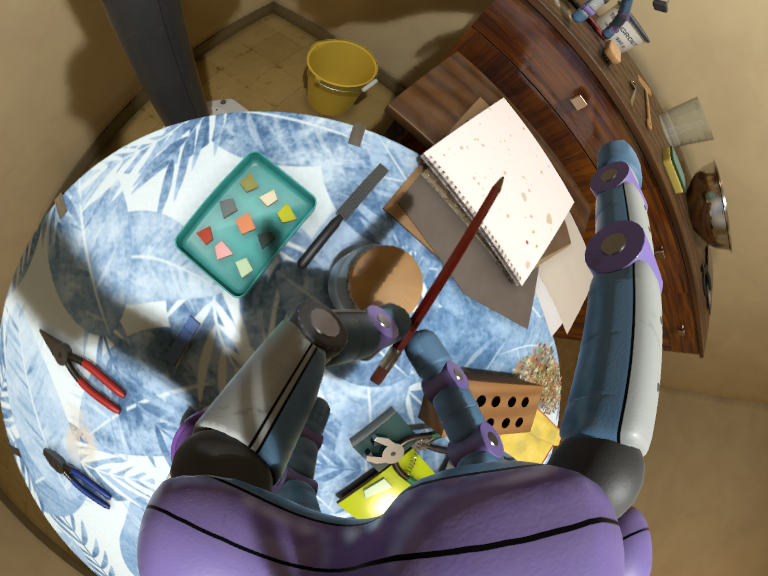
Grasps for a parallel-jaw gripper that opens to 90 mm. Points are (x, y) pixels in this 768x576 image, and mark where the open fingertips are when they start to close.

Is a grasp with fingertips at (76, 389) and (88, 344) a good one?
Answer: Yes

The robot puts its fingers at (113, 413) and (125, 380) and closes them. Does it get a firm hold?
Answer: No

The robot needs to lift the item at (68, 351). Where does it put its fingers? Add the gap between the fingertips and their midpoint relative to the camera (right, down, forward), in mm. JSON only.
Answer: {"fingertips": [[79, 390], [85, 346]], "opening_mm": 70, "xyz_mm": [-405, 109, 229]}

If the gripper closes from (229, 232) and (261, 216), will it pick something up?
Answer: Yes

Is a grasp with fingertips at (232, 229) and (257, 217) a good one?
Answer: Yes

